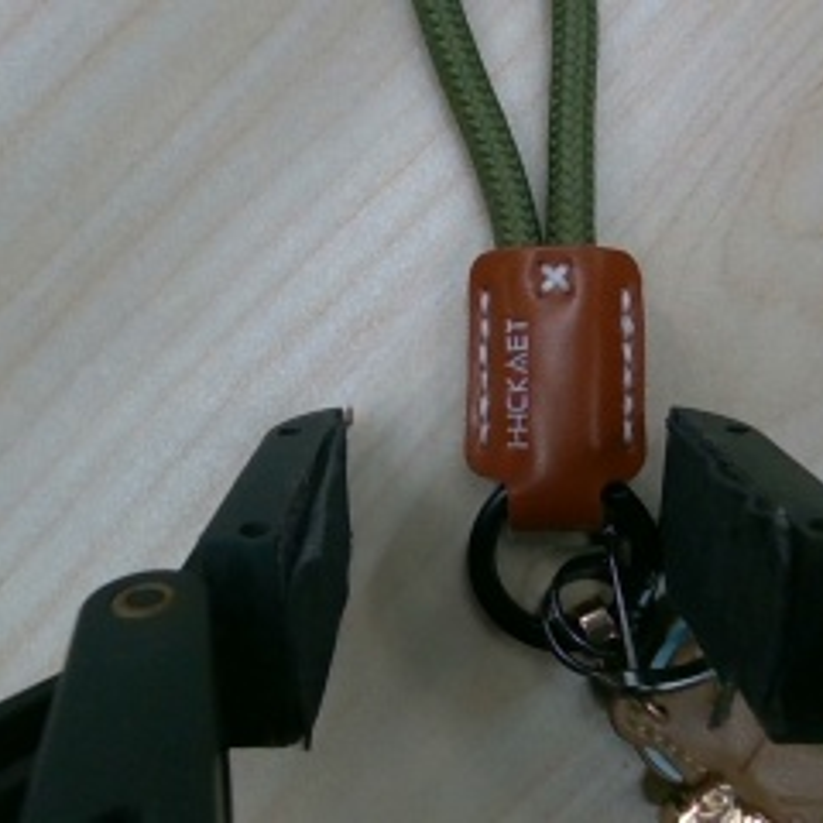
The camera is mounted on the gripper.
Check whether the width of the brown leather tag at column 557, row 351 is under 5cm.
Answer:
yes
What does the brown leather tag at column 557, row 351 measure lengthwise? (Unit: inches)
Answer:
1.6in
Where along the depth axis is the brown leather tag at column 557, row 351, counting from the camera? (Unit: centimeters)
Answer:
10.3cm
